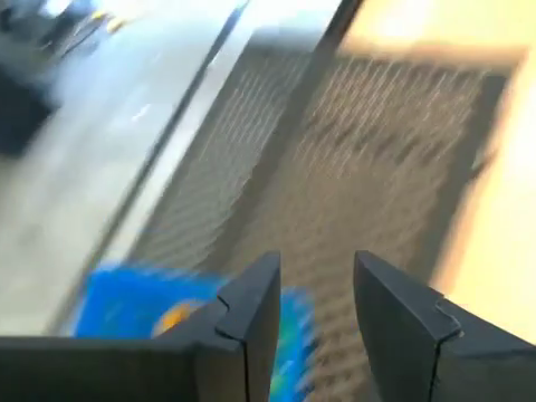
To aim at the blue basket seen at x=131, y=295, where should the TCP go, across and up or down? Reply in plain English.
Move the gripper 11.1 cm left and 8.3 cm down.

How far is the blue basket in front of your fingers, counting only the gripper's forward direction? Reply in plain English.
10.8 cm.

